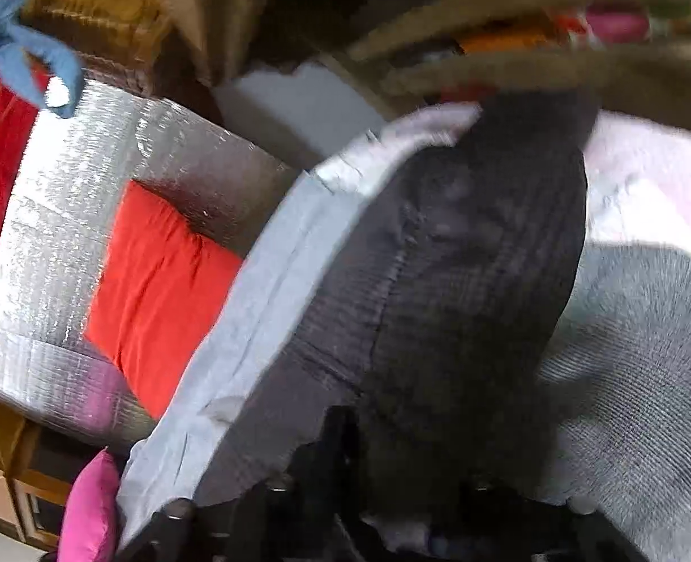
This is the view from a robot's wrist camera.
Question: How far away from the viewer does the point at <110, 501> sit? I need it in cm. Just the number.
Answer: 48.5

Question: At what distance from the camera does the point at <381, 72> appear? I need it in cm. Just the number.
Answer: 65.9

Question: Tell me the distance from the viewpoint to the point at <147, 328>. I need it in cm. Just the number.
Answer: 59.1

